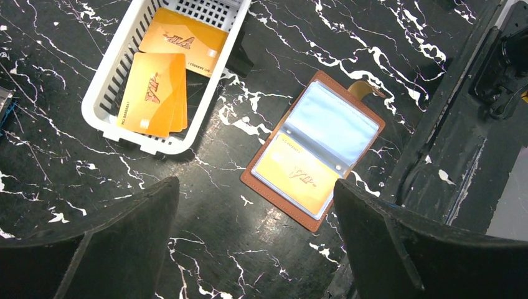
Input: With the camera turning leftward, would whatever is at the centre of the current view leave the shot earlier or later than the orange-gold card at (152, 94)?
Output: earlier
Input: Would you need to subtract from the orange-gold card at (152, 94)'s x-coordinate to reach the centre's x?
Output: no
